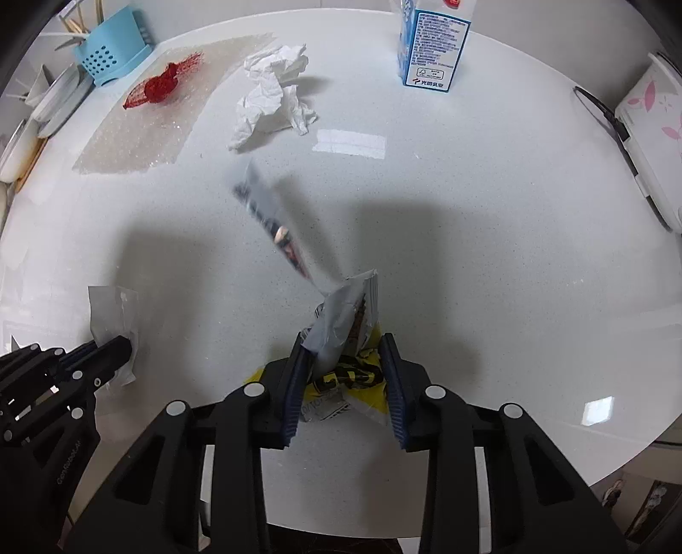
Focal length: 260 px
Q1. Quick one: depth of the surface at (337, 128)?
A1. About 161mm from the camera.

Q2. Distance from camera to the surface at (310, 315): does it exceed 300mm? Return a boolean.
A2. false

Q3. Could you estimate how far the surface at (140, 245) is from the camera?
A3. Estimated at 141mm.

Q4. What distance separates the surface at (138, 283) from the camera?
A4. 135mm from the camera.

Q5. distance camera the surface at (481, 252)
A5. 141mm, roughly.

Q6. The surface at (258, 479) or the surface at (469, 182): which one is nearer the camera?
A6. The surface at (258, 479) is in front.

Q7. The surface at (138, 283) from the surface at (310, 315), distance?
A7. 122mm

